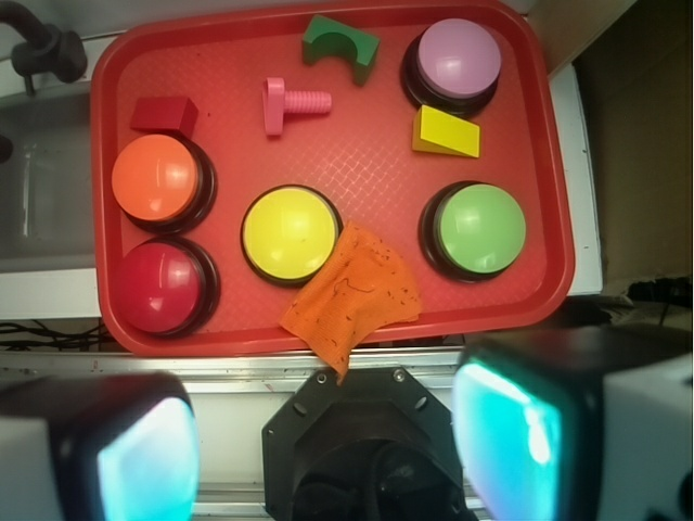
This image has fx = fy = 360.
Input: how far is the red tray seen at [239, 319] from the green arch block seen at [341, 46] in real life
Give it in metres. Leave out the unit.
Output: 0.248
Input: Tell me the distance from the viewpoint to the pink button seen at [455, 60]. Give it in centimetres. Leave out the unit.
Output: 28.1
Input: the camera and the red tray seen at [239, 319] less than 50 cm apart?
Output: yes
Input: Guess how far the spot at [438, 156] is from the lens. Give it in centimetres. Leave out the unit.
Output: 30.9
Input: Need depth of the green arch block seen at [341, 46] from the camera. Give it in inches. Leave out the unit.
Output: 11.8
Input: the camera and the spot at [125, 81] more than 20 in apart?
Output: no
